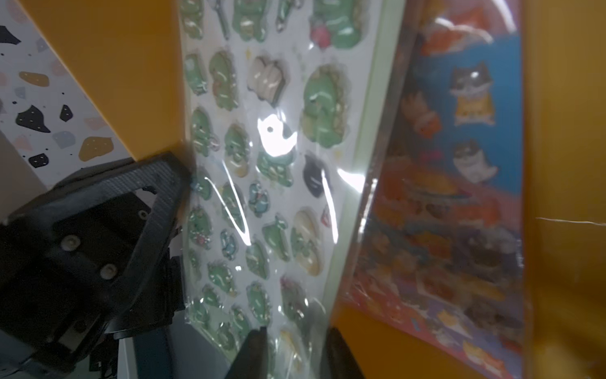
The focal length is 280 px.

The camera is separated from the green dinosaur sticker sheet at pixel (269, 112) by 9 cm.
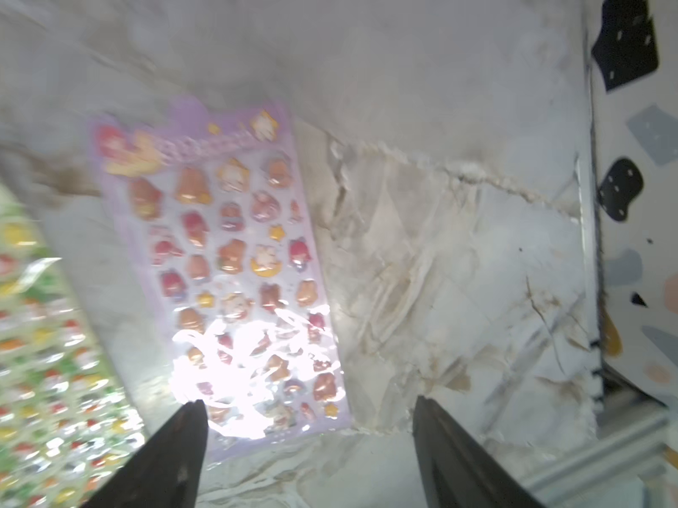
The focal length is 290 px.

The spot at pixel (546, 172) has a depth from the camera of 19 cm.
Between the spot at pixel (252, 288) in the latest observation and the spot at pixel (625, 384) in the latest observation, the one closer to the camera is the spot at pixel (252, 288) in the latest observation.
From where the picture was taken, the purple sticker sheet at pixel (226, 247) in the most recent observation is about 15 cm away.
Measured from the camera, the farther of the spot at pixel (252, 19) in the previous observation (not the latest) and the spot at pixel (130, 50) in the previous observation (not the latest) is the spot at pixel (130, 50) in the previous observation (not the latest).
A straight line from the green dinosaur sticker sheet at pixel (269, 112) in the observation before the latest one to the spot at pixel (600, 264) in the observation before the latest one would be 11 cm long.
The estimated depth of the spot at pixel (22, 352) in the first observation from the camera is 11 cm.
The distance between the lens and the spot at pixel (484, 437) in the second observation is 24 cm.
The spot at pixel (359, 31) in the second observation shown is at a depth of 14 cm.
